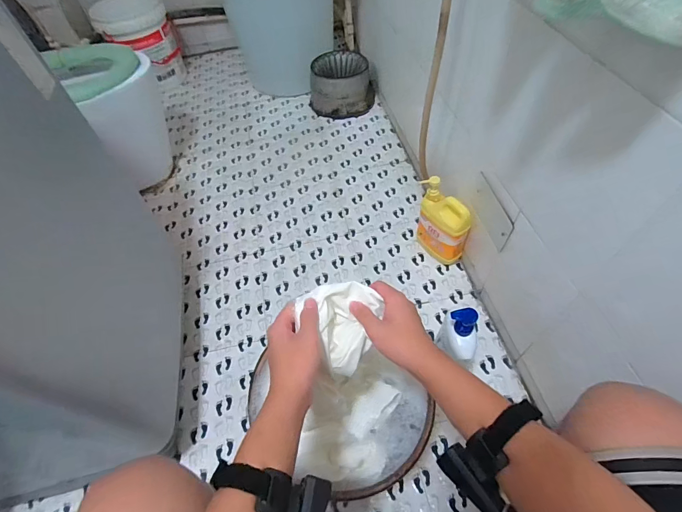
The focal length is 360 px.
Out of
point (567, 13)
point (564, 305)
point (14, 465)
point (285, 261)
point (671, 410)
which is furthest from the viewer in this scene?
point (285, 261)

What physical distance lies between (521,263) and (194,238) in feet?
3.281

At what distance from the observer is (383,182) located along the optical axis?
1.319 meters

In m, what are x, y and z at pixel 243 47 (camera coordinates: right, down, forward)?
(-0.451, -0.960, 1.665)

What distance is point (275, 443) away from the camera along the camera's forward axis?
1.121ft

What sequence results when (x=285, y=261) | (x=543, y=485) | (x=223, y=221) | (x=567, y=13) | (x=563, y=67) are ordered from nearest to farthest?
(x=543, y=485)
(x=567, y=13)
(x=563, y=67)
(x=285, y=261)
(x=223, y=221)

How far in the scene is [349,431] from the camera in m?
0.606

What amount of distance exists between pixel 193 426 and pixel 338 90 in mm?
1333

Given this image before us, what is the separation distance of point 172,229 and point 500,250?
1.048 m

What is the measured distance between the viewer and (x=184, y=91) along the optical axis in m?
1.792

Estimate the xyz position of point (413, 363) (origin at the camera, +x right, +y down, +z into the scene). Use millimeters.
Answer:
(82, 122, 409)

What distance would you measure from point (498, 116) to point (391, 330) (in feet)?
1.881

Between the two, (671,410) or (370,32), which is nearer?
(671,410)

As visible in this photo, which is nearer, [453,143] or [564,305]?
[564,305]

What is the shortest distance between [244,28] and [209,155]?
0.634 m

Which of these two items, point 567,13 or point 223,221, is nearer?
point 567,13

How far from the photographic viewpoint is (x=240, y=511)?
11.83 inches

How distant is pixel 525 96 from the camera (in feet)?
2.154

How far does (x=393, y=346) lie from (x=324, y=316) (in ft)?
0.323

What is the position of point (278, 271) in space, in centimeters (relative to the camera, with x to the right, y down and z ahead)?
(-19.5, 4.9, 112.2)

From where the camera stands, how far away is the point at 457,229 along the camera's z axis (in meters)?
0.948

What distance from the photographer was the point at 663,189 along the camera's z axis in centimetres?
46.2

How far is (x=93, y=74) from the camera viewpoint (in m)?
1.181
